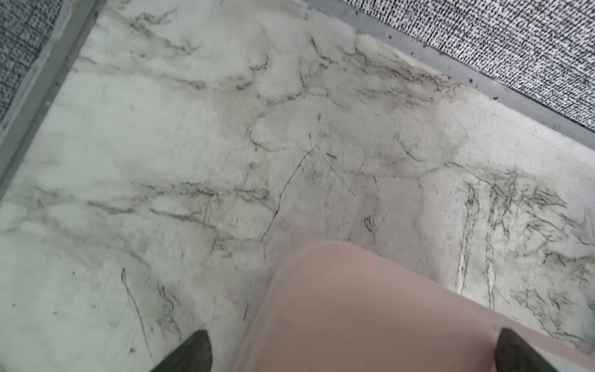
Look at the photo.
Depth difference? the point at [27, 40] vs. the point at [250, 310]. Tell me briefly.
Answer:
It's 0.042 metres farther away.
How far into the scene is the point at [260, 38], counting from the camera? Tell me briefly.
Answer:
That's 0.242 metres.
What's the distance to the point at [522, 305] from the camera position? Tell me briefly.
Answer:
The camera is 0.236 metres from the point at [522, 305].
